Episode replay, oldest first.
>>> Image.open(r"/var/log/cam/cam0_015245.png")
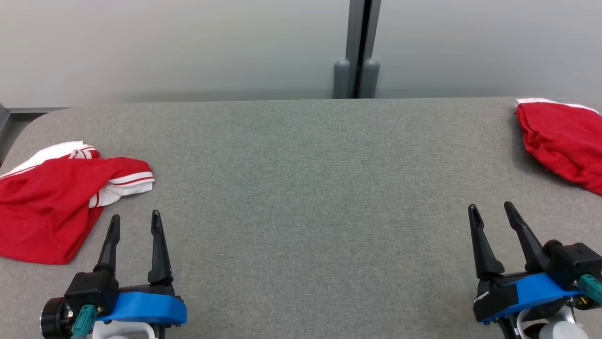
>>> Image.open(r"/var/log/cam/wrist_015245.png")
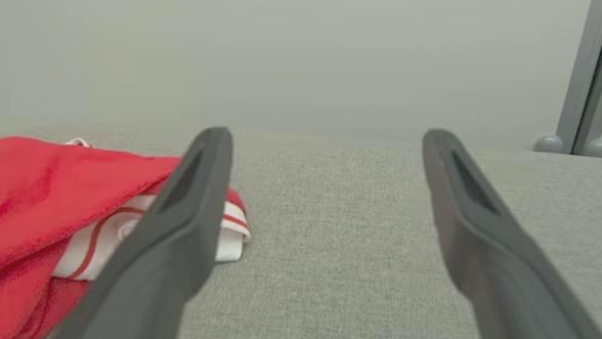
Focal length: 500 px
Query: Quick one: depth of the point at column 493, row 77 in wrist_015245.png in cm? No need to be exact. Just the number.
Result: 66
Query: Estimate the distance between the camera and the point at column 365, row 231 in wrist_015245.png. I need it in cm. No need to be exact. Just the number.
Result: 32
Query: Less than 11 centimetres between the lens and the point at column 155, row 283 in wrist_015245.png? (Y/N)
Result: Y
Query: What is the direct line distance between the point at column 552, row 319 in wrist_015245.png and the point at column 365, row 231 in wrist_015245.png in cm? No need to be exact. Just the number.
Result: 25
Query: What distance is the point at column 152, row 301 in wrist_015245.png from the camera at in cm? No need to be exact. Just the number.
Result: 7
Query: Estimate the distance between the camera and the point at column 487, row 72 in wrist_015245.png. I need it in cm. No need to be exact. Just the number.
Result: 66
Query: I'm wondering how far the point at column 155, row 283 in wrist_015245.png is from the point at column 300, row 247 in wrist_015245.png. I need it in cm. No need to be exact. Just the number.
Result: 24
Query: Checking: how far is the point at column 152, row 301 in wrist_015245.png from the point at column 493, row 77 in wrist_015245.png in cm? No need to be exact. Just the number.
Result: 67
